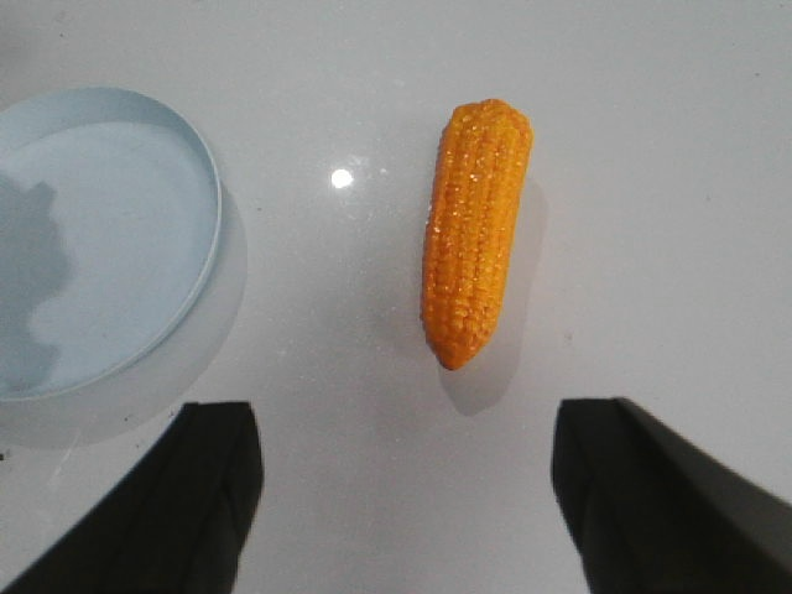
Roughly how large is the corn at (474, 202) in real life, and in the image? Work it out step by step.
Real span ≈ 13.5 cm
Edge pixels: (444, 365), (494, 99)
Apparent span = sqrt((494 - 444)^2 + (365 - 99)^2) = 271 px
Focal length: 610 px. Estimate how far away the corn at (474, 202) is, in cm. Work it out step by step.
Depth = focal length * real span / apparent span = 610 * 13.5 / 271 = 30.4 cm
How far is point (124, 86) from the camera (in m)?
0.386
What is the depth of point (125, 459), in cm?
30.1
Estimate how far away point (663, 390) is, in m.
0.287
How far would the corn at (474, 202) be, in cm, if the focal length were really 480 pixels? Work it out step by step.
Depth = focal length * real span / apparent span = 480 * 13.5 / 271 = 23.9 cm
